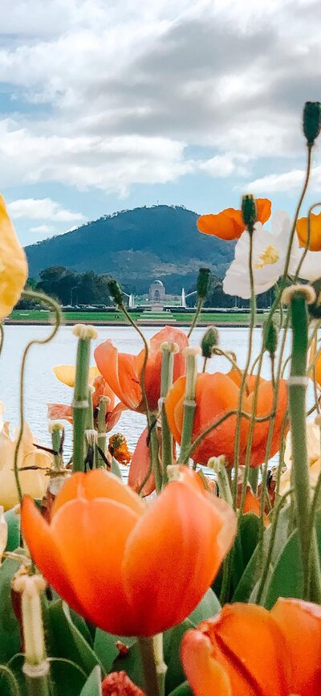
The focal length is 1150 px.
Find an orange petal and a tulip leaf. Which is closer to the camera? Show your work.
Orange petal: at (174, 554), depth: about 40.0 cm
Tulip leaf: at (253, 562), depth: about 53.9 cm
Comparison: 40.0 < 53.9
Closer to the camera: orange petal
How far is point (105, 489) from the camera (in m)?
0.433
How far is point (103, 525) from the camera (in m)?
0.407
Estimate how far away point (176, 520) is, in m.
0.398
